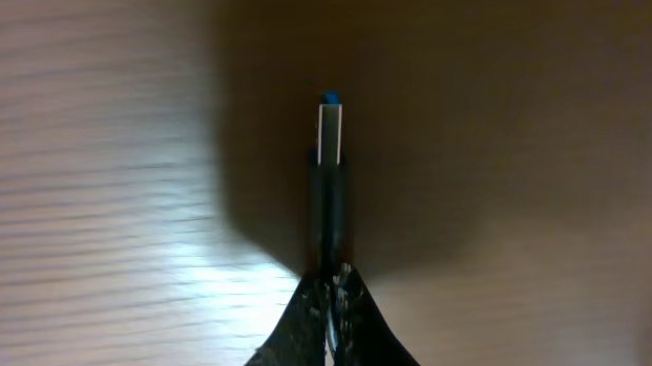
Operator: Where along the depth axis is pixel (231, 328), counting from the camera?
Robot: 4.1 inches
Operator: I'd like the distance from the camera to pixel (345, 168).
Robot: 3.3 inches
Operator: Would pixel (357, 166) be farther from the viewpoint than pixel (281, 342)? True or false?
Robot: true
